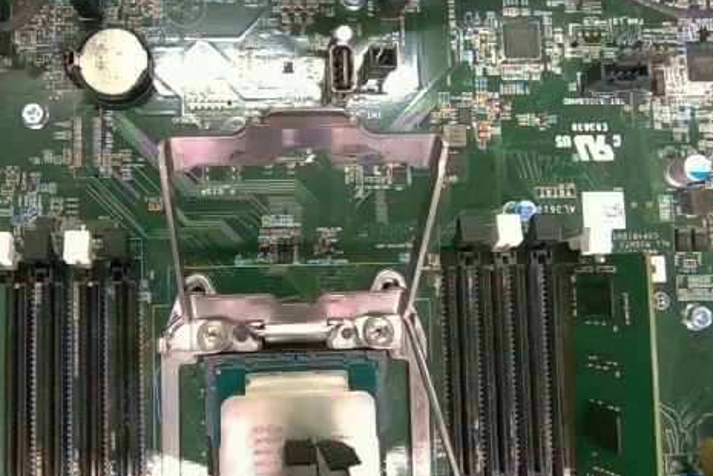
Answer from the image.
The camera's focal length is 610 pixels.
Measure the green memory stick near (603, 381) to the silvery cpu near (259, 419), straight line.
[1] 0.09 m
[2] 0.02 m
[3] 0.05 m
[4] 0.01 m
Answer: [1] 0.09 m
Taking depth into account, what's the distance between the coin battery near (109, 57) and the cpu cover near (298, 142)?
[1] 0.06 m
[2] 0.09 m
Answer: [1] 0.06 m
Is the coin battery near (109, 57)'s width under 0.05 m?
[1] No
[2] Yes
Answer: [2] Yes
